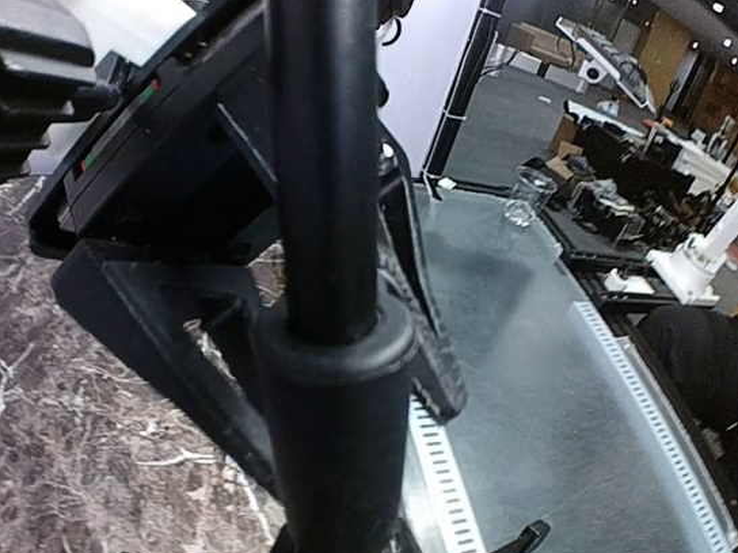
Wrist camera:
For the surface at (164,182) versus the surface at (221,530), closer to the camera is the surface at (164,182).
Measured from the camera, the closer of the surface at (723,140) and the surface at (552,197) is the surface at (552,197).
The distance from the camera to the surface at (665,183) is 3.24 metres.
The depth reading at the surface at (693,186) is 3.38 metres.
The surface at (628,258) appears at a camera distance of 0.89 metres.
